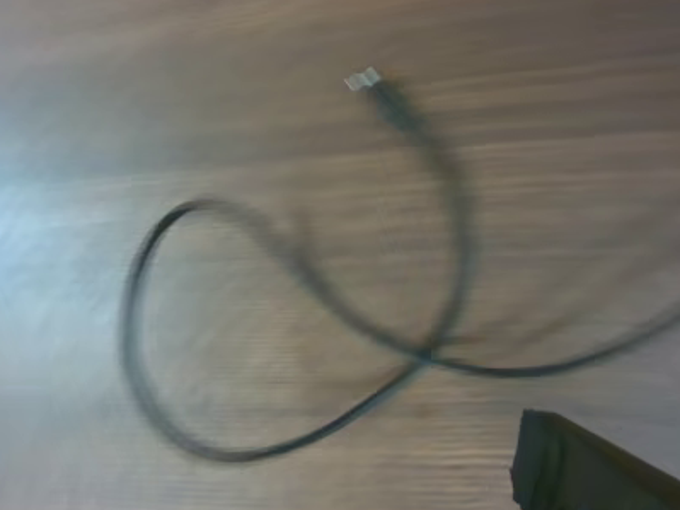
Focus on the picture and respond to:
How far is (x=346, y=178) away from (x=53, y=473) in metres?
0.175

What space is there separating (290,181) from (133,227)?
6.9 centimetres

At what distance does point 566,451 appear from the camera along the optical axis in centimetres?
8.8

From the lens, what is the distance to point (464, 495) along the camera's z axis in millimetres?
215

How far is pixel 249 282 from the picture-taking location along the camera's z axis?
220 mm

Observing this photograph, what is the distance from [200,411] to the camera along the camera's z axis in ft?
0.723

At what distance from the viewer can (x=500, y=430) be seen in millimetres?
215

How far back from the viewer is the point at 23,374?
0.225 m

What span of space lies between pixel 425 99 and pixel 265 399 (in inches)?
5.22

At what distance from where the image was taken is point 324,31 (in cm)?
22.0

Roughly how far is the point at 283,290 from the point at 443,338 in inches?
2.49

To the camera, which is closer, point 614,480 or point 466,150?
point 614,480

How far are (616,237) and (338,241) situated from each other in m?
0.099

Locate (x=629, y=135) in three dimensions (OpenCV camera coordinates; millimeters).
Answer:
(103, -43, 213)

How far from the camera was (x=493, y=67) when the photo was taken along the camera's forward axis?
216 millimetres

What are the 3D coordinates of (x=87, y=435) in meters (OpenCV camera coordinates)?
(-0.106, 0.076, 0.223)

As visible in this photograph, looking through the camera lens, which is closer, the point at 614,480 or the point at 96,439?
the point at 614,480

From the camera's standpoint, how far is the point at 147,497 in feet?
0.726

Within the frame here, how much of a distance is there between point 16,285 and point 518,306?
0.207 meters

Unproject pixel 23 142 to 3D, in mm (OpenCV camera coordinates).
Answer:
(-140, -50, 226)

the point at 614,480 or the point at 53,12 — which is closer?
the point at 614,480
